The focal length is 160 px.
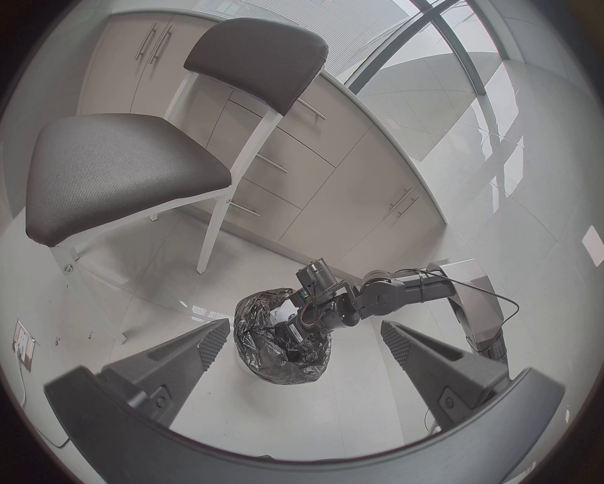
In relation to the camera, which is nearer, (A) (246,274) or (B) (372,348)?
(A) (246,274)

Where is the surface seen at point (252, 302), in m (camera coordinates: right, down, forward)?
(-0.120, 0.141, 0.365)

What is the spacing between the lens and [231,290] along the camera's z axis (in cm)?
61.1

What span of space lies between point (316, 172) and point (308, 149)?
95 mm

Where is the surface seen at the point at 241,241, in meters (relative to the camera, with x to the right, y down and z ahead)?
(-0.324, -0.006, 0.828)

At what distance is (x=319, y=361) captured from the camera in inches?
13.63

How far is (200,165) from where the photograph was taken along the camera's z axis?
10.47 inches

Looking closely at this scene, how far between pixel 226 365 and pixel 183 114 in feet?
2.765

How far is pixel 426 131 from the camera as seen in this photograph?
2.963 feet

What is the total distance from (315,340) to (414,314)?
0.752 meters

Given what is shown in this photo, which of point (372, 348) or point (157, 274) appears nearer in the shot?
point (157, 274)

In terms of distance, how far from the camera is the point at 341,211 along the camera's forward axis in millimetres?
724

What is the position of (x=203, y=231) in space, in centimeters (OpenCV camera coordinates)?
(-47.9, -5.4, 70.8)

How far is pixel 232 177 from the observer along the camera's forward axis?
0.348m

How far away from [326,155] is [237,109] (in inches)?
13.66

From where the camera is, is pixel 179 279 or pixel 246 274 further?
pixel 246 274

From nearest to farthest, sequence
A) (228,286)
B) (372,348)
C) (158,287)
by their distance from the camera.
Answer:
1. (158,287)
2. (228,286)
3. (372,348)

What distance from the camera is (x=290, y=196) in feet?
2.138

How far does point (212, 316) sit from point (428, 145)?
69.02 inches

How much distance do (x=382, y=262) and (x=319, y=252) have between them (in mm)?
465

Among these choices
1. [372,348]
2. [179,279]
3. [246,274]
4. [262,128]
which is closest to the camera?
[262,128]

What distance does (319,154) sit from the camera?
0.546 m

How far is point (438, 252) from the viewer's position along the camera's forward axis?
798 mm
